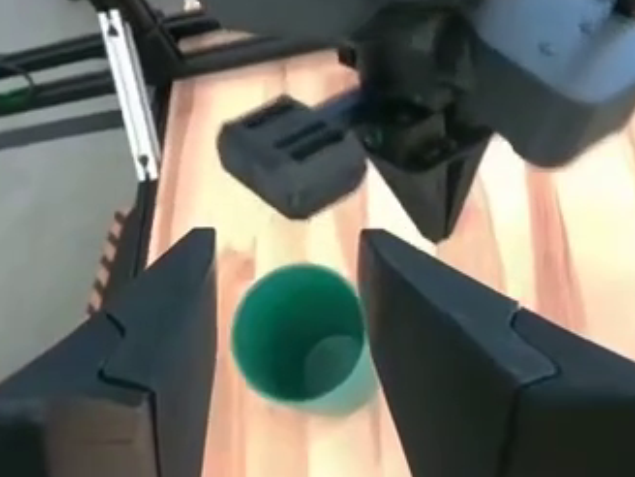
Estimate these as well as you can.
Find the gripper-frame vertical offset from the pointing axis to the cup located at (x=301, y=334). -> down by 20.6 centimetres
what's the forward distance to the cup located at (x=301, y=334) from the fingertips along the tool axis -> approximately 25.1 centimetres
